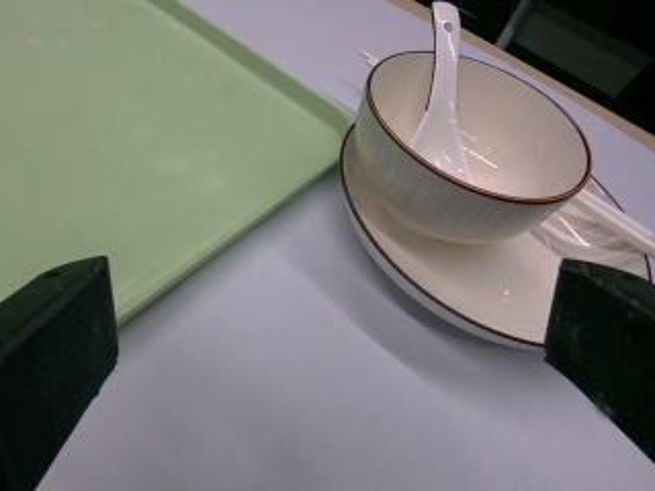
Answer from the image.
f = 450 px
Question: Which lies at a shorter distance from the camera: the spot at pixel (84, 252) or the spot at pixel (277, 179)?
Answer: The spot at pixel (84, 252)

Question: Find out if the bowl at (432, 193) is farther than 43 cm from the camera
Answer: Nope

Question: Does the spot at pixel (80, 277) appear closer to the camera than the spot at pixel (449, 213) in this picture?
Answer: Yep

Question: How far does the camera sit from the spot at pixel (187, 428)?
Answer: 16.2 cm

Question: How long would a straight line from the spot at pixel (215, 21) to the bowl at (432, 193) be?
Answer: 26.5 cm

